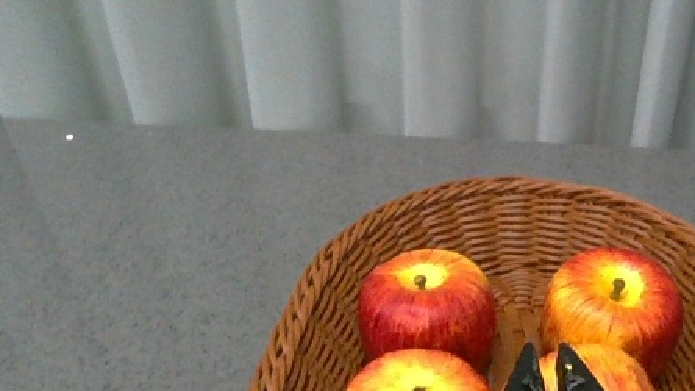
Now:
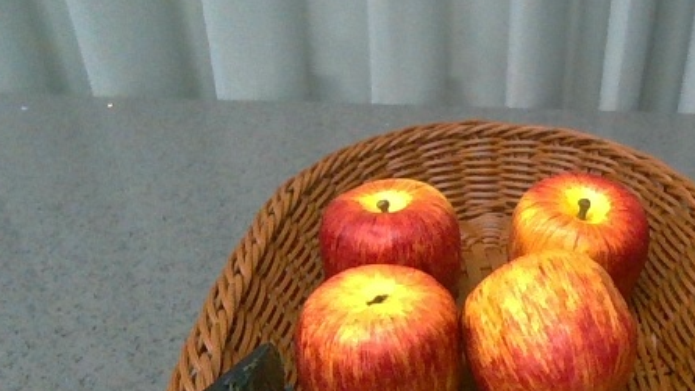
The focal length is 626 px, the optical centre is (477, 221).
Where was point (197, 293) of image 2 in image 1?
[237, 349]
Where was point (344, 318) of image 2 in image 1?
out of view
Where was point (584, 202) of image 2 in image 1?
[619, 282]
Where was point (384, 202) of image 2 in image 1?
[422, 278]
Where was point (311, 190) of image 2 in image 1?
[349, 254]
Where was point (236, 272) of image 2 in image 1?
[279, 352]
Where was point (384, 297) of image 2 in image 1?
[423, 390]
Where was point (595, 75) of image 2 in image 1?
[628, 110]
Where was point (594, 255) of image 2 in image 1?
[627, 342]
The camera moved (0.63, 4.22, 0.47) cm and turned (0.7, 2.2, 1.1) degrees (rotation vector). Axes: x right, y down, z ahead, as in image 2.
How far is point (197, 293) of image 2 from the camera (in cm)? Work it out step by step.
Match in image 1: (237, 349)
Lens distortion: small
Without the rotation = (237, 349) rotated by (-0.7, -2.2, -1.1) degrees = (211, 364)
Parallax in y = 364 - 293 = 71 px
Pixels from centre = 364 - 221 = 143 px
Depth = (focal length * move down - pixels from centre * move ahead) / parallax = (626 * 4.22 - 143 * 0.47) / 71 = (2641.72 - 67.21) / 71 = 2574.51 / 71 = 36.3 cm
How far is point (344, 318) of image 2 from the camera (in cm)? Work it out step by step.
Match in image 1: out of view, so can't triangulate
Estimated depth ≈ 23.4 cm
